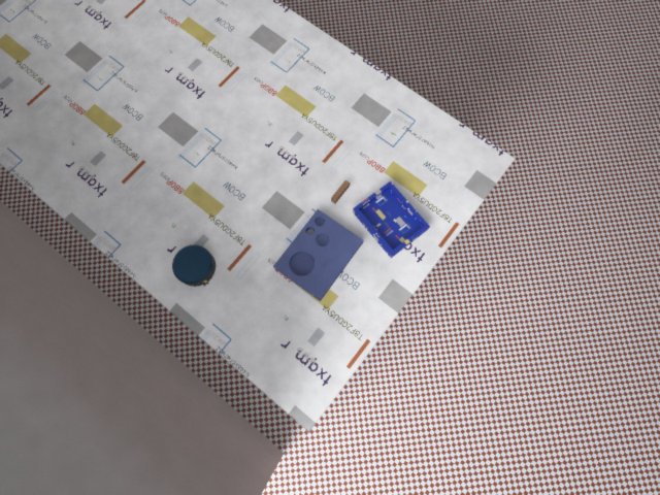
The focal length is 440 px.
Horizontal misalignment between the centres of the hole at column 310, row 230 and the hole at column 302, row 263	7 centimetres
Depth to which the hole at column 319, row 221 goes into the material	1 centimetre
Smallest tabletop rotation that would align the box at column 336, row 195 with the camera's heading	38 deg
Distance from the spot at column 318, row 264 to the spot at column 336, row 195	16 centimetres
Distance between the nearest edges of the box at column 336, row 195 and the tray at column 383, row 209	4 centimetres
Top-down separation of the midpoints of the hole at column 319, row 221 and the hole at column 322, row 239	4 centimetres
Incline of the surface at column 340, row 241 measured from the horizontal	0 deg
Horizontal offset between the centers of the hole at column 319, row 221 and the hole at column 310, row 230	3 centimetres
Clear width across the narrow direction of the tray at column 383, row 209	9 centimetres
